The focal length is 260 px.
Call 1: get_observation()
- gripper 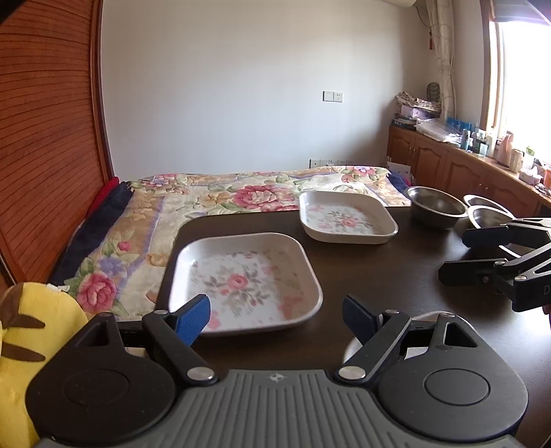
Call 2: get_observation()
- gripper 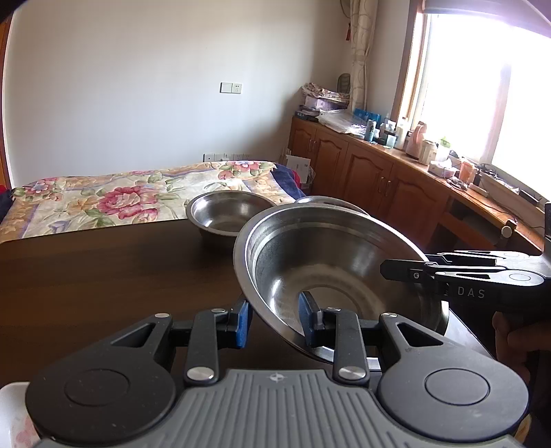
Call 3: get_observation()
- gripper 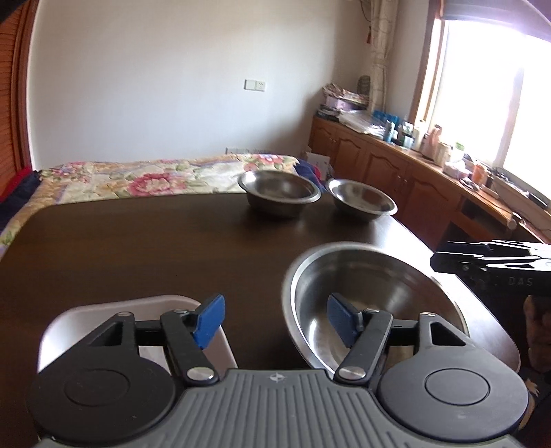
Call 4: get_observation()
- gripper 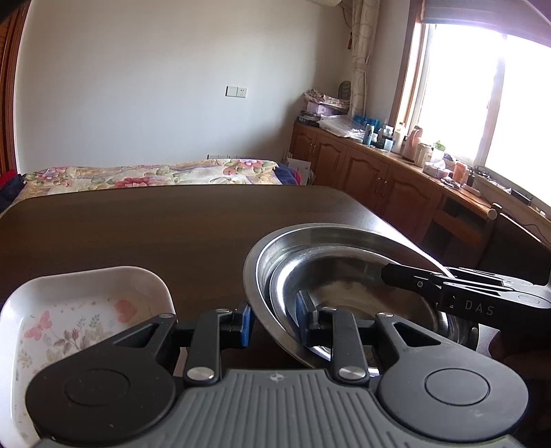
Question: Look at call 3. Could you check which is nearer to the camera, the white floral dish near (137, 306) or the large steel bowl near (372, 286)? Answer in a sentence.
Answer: The nearer to the camera, of the white floral dish near (137, 306) and the large steel bowl near (372, 286), is the white floral dish.

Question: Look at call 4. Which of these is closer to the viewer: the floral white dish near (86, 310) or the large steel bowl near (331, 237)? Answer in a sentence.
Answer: Out of the floral white dish near (86, 310) and the large steel bowl near (331, 237), closest to the camera is the floral white dish.

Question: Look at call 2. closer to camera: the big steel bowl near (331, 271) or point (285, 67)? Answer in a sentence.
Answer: Between point (285, 67) and the big steel bowl near (331, 271), the nearer to the camera turns out to be the big steel bowl near (331, 271).

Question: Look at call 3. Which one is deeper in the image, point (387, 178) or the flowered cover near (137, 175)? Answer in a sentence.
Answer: Of the flowered cover near (137, 175) and point (387, 178), the more remote from the camera is point (387, 178).

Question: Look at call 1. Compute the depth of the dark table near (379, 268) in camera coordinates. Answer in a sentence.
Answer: In camera coordinates, the dark table near (379, 268) has a depth of 31.0 cm.

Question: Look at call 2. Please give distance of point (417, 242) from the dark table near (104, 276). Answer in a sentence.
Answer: The actual distance between point (417, 242) and the dark table near (104, 276) is close to 132.6 cm.

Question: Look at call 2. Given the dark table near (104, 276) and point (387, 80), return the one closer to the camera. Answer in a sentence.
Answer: Depth-wise, of the dark table near (104, 276) and point (387, 80), the nearer is the dark table near (104, 276).

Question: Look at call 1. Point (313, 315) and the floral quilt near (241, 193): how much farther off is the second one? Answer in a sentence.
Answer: The distance from the camera to the floral quilt near (241, 193) exceeds that to point (313, 315) by 89.3 cm.

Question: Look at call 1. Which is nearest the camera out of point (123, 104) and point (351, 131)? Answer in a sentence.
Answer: Weighing point (123, 104) against point (351, 131) for camera distance, the nearer is point (123, 104).

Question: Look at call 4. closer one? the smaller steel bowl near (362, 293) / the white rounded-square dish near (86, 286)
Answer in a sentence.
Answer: In the depth comparison of the smaller steel bowl near (362, 293) and the white rounded-square dish near (86, 286), the closer one is the white rounded-square dish.

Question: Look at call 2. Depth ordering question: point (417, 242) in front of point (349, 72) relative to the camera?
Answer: Yes

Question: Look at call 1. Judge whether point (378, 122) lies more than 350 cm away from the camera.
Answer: No

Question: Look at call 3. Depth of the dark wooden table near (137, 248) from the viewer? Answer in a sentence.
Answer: Looking through the camera, the dark wooden table near (137, 248) is about 27.9 cm away.

